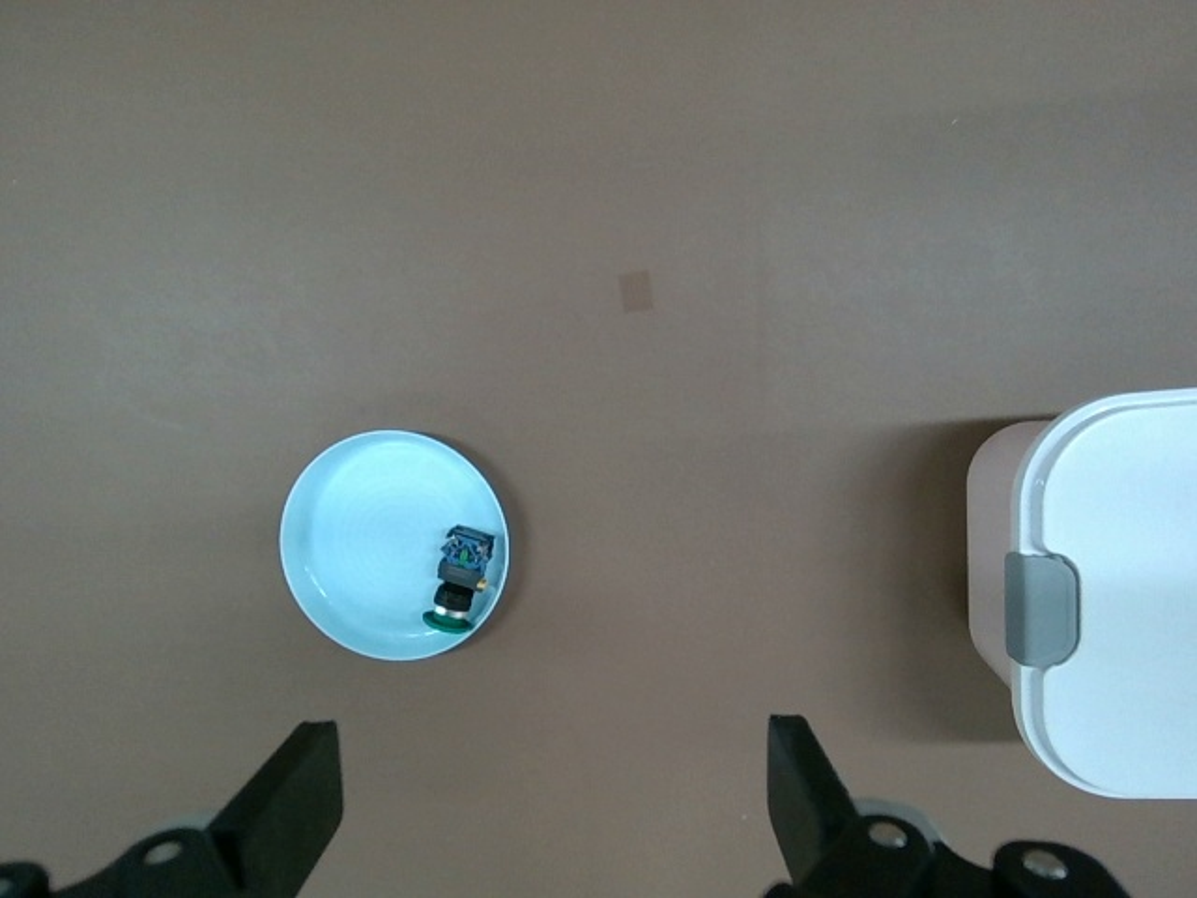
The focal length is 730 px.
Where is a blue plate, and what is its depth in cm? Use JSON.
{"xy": [371, 509], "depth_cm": 58.7}
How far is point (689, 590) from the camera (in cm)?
57.7
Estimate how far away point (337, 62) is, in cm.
55.6
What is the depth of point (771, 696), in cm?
58.1
